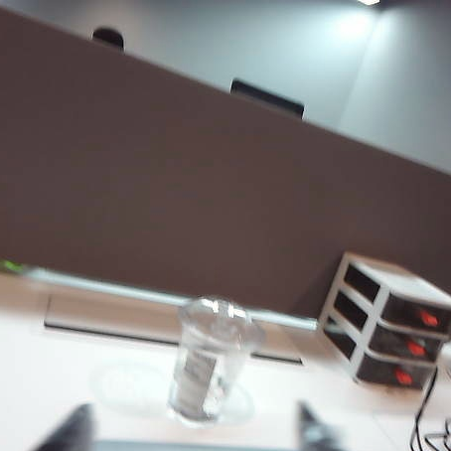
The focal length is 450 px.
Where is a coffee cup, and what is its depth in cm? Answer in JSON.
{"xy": [207, 363], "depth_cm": 44.3}
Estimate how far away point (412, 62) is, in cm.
378.1
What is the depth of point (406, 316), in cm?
66.5
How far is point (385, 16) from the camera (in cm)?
416.0
